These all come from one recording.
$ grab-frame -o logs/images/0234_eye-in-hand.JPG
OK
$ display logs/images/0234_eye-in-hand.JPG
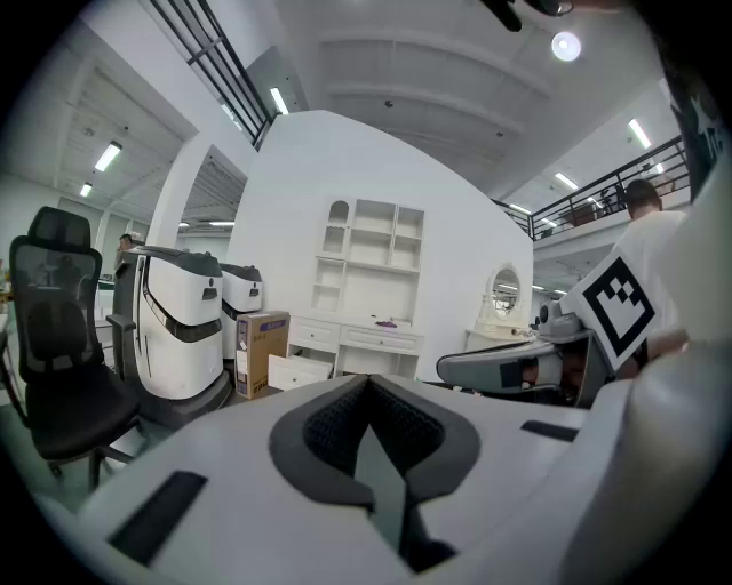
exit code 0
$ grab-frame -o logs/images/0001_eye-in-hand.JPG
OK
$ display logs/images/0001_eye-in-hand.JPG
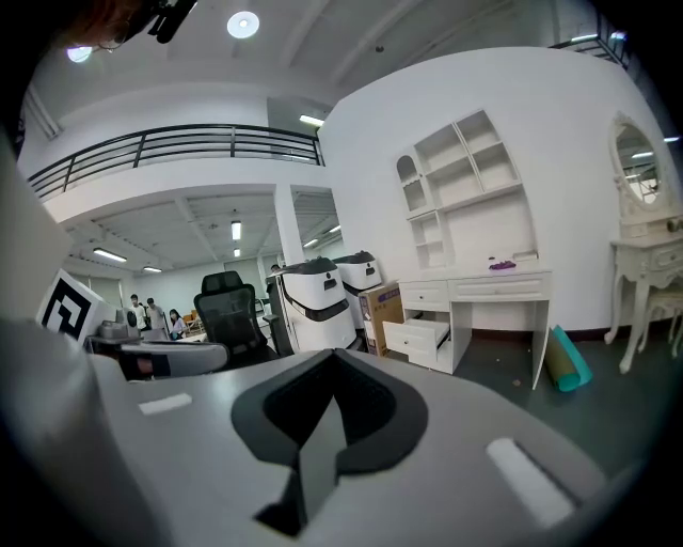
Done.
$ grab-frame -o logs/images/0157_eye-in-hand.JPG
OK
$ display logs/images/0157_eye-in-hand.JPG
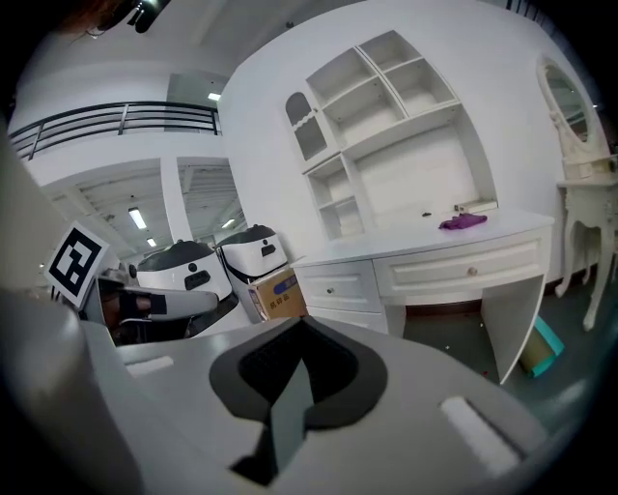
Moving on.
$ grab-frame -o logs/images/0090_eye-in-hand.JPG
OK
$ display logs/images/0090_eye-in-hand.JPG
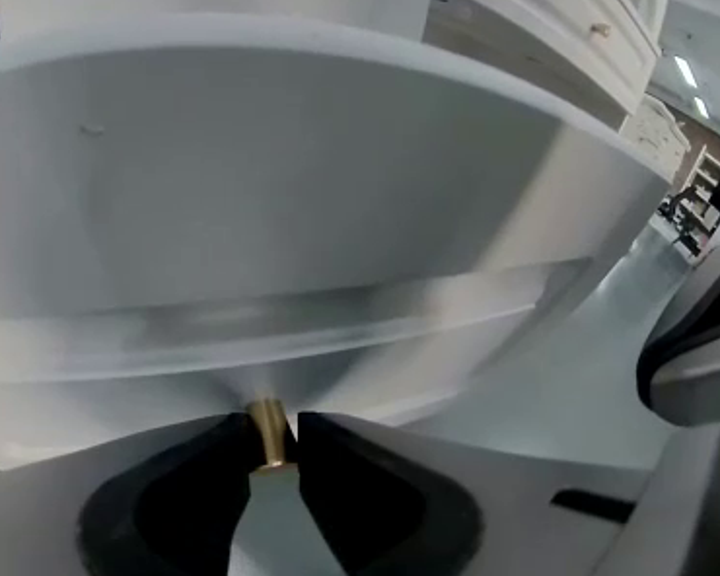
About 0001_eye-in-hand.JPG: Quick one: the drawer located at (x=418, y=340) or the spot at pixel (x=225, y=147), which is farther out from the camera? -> The spot at pixel (x=225, y=147)
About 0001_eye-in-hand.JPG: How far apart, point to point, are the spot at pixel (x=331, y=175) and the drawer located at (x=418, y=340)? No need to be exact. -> Approximately 2.6m
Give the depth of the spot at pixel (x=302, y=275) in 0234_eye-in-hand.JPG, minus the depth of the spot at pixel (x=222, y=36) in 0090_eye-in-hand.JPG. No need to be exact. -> 1.7m
